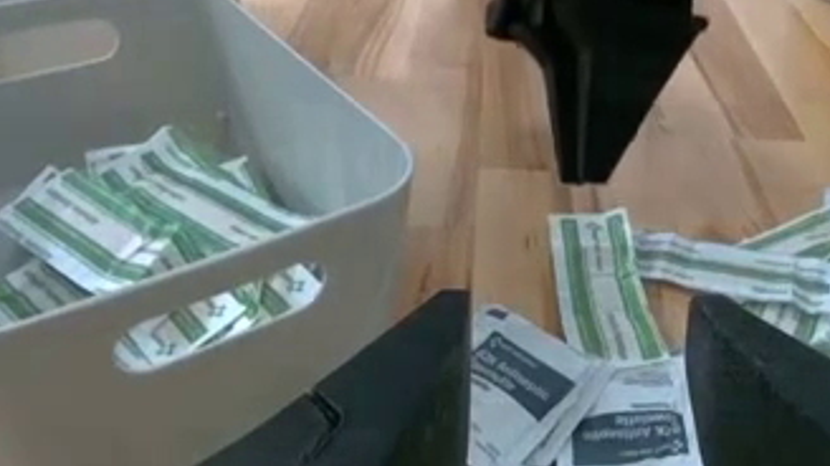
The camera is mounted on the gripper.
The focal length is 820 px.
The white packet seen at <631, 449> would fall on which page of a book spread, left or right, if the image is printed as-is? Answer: right
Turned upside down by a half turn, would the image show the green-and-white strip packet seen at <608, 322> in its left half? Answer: yes
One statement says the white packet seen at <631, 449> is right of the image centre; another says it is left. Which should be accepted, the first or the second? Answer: the first
